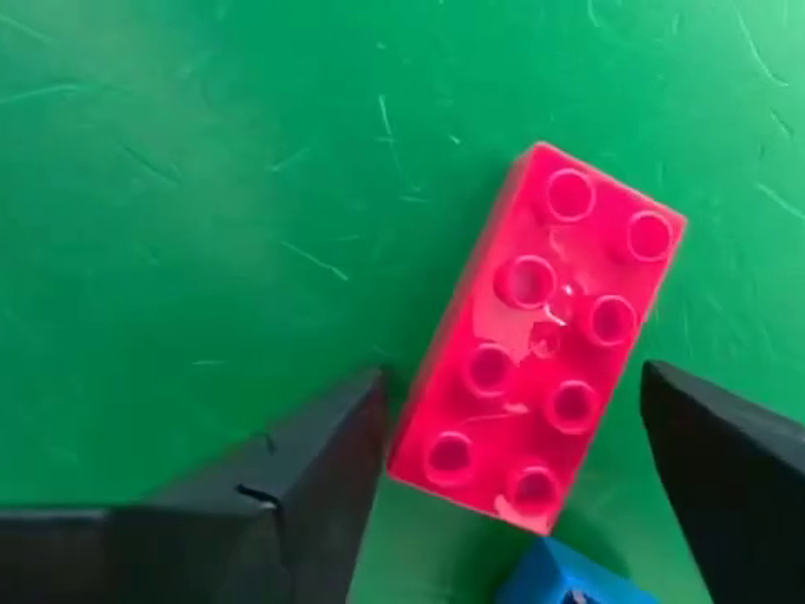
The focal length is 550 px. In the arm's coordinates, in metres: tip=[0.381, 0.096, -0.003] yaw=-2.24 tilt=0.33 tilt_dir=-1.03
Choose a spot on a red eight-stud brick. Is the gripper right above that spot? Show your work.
Red eight-stud brick: at (540, 336)
Going straight down, the gripper lands at: (529, 392)
Offset right in the image ≈ -0.003 m
Offset up in the image ≈ 0.015 m
Image right, in the arm's axes = (cos(yaw), sin(yaw)) = (cos(-2.24), sin(-2.24)) = (-0.620, -0.784)
Image up, in the arm's axes = (-sin(yaw), cos(yaw)) = (0.784, -0.620)
Move = offset right · image right + offset up · image up = -0.003 · (-0.620, -0.784) + 0.015 · (0.784, -0.620) = (0.014, -0.007) m
New position = tip + move = (0.381, 0.096) + (0.014, -0.007) = (0.395, 0.089) m
Length of the move = √(0.014² + (-0.007)²) = 0.016 m
Lined up (within 0.02 m)? 0.016 < 0.02, so yes
